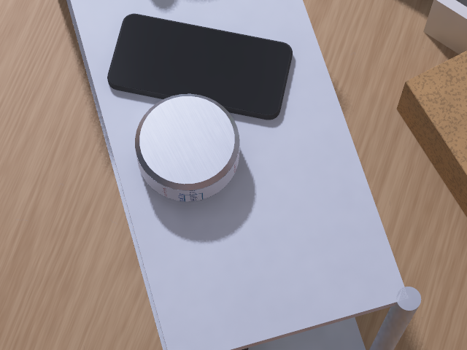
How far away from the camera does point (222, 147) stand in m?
0.971

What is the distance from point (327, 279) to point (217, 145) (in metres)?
0.140

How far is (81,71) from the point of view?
4.384 feet

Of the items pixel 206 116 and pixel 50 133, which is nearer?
pixel 206 116

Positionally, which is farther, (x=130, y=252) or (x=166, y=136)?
(x=130, y=252)

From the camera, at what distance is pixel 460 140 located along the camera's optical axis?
123.3cm

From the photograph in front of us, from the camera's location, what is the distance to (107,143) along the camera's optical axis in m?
1.294

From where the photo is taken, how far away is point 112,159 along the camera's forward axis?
1287 millimetres

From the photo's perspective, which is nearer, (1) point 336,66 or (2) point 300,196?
(2) point 300,196

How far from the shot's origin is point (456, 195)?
4.182ft

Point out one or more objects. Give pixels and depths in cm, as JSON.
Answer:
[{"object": "phone", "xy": [201, 65], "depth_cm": 102.7}]

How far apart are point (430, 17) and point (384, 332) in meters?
0.424

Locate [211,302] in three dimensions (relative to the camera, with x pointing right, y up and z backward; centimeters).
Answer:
(-1.7, -10.2, -96.1)

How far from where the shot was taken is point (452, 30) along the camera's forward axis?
131.4 cm

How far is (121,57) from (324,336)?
1.230 ft

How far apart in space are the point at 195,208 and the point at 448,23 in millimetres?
457

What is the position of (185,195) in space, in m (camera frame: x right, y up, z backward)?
(-0.039, -0.016, -0.972)

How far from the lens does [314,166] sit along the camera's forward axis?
3.292 feet
